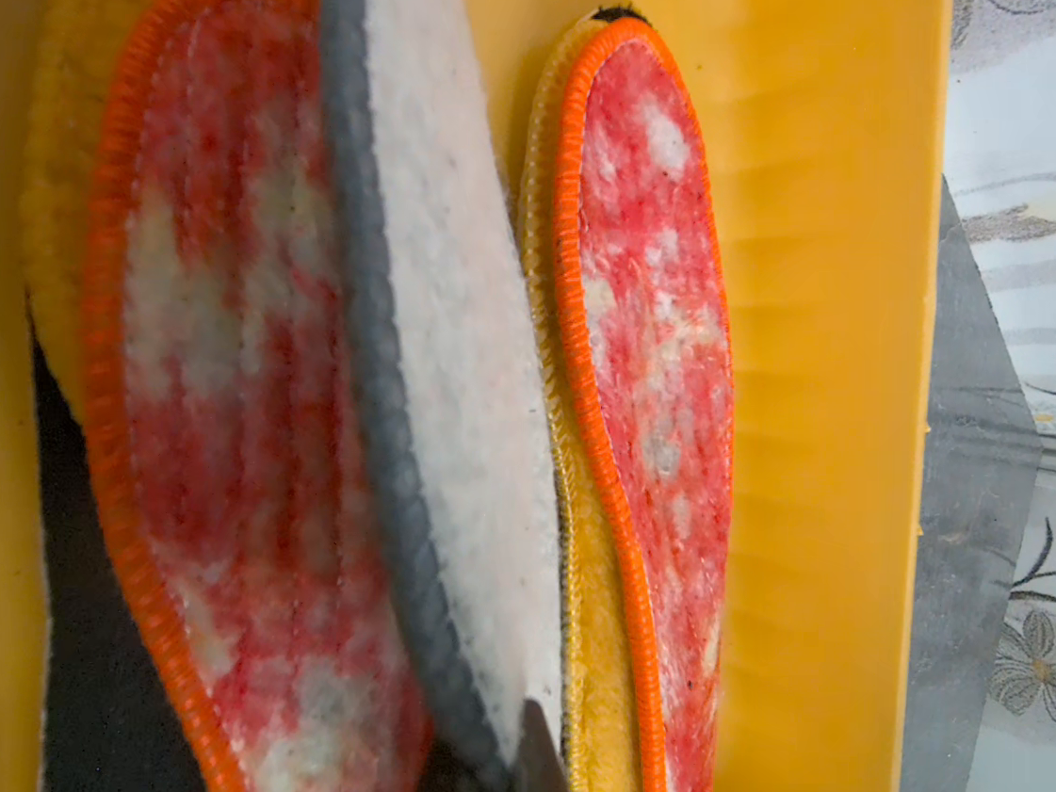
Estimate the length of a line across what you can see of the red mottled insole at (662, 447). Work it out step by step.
Actual size ≈ 22.2 cm
Endpoints: (603, 31), (711, 786)
Size in the image = √((711 − 603)² + (786 − 31)²) = 763 px
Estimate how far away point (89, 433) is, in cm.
9.4
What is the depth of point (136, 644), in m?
0.11
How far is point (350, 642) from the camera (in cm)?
11.4
